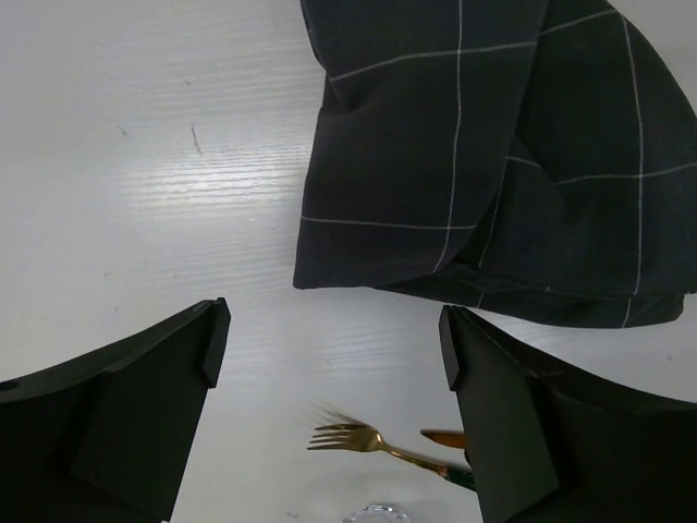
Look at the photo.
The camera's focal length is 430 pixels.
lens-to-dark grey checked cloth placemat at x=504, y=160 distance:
224 millimeters
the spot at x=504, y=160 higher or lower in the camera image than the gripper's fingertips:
higher
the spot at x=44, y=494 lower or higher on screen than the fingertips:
lower
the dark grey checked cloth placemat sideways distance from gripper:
right 87 millimeters
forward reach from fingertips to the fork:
22 millimeters
